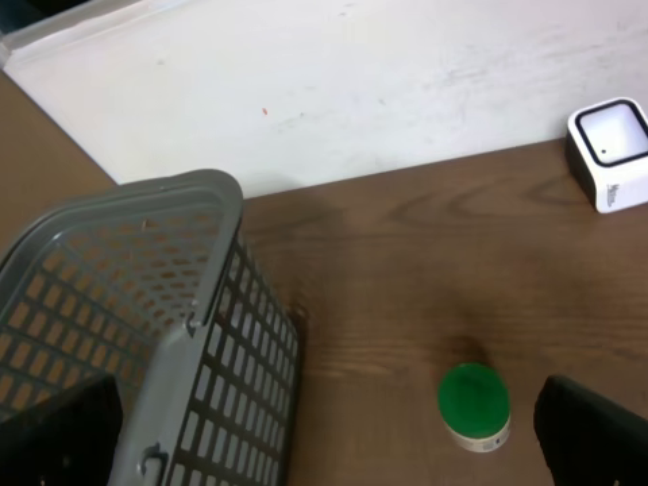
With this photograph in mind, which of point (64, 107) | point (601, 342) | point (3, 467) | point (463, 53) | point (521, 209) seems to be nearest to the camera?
point (3, 467)

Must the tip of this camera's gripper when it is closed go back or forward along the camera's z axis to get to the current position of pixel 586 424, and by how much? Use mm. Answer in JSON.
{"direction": "back", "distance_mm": 19}

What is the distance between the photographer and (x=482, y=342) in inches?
20.53

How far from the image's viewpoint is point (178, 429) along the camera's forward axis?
28.4cm

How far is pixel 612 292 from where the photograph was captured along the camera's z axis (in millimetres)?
503

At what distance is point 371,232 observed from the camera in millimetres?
680

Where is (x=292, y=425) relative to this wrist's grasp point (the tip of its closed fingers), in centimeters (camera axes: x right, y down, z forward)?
(-3.7, 18.5, 42.7)

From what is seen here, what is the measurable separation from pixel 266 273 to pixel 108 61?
39.0cm

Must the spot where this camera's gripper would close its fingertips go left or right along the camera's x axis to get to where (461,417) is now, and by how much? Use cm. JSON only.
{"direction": "right", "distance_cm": 12.8}

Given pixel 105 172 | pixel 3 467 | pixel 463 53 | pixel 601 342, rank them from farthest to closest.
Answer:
pixel 105 172 > pixel 463 53 > pixel 601 342 > pixel 3 467

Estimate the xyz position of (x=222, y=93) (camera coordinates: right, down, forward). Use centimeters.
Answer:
(-15.3, -22.5, 66.0)

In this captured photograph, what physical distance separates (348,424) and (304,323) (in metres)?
0.157

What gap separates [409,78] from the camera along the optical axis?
2.002 feet

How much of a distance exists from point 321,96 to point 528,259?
1.204 ft

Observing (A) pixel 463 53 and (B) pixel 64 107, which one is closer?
(A) pixel 463 53

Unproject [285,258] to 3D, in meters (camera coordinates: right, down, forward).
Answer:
(-0.062, 0.025, 0.709)

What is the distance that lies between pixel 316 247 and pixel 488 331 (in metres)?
0.289

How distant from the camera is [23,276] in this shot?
1.564 feet

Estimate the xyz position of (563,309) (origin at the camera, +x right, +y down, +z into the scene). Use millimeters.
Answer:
(281, 78, 510)

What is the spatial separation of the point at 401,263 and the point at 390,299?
58 mm

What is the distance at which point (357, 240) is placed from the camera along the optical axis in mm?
678

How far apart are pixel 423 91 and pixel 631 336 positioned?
40.2 cm

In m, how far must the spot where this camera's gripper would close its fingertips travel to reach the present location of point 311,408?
0.482

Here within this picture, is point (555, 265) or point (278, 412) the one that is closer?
point (278, 412)

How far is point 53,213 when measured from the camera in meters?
0.486

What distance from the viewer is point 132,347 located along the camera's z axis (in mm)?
603

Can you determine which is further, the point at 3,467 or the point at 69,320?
the point at 69,320
